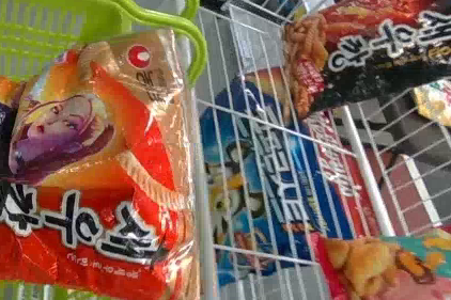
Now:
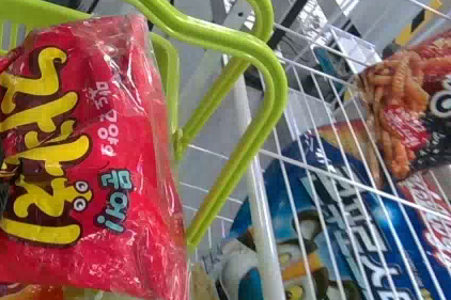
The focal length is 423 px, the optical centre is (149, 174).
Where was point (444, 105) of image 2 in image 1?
[336, 62]
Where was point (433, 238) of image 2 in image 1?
[323, 161]
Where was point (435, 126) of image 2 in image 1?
[329, 78]
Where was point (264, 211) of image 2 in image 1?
[198, 148]
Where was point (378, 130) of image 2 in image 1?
[291, 78]
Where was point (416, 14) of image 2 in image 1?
out of view
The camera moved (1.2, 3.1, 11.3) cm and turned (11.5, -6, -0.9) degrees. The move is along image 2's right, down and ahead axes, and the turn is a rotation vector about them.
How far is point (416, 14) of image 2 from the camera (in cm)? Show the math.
In image 1: out of view, so can't triangulate
Estimated depth ~ 202.4 cm
